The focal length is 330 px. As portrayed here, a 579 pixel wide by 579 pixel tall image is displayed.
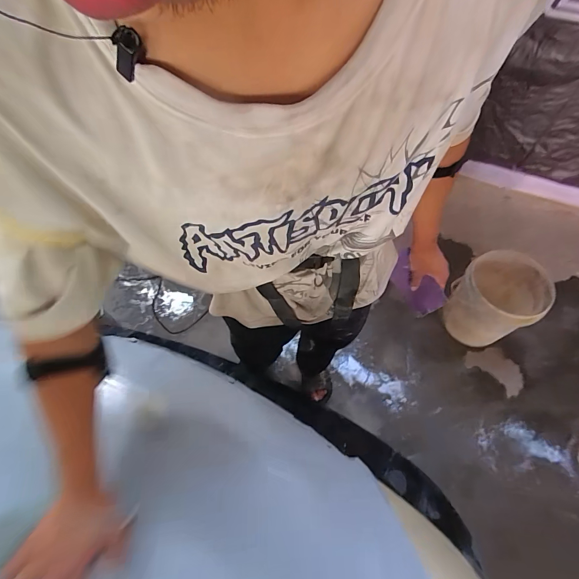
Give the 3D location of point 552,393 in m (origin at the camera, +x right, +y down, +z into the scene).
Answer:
(1.085, 0.428, 1.372)

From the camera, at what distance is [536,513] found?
1177mm

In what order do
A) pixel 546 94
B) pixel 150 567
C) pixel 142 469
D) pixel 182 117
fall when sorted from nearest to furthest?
pixel 182 117 < pixel 150 567 < pixel 142 469 < pixel 546 94

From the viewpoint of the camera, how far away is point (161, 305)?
5.344 feet

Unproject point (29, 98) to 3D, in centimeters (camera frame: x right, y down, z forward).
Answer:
(-14.8, -10.8, 18.9)

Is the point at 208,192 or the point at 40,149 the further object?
the point at 208,192

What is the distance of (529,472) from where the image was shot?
1246 millimetres

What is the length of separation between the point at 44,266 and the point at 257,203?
0.216 metres

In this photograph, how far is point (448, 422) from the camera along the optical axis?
4.424 ft

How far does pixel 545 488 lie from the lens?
121.8cm

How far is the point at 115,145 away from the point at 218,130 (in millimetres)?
71

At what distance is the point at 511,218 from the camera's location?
78.78 inches

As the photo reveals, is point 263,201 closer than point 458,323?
Yes

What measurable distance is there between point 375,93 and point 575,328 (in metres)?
1.777

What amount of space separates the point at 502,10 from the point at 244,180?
0.655 ft

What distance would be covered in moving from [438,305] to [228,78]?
64.9 centimetres

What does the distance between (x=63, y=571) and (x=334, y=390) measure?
1128 mm

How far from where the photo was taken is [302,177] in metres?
0.260

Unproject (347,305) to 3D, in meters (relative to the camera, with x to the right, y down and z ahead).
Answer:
(0.105, 0.029, 0.604)

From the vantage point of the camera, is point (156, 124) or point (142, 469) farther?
point (142, 469)

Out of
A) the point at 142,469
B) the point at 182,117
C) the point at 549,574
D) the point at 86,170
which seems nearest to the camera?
the point at 182,117

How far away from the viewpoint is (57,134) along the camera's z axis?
20.7 cm

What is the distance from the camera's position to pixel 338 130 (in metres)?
0.229
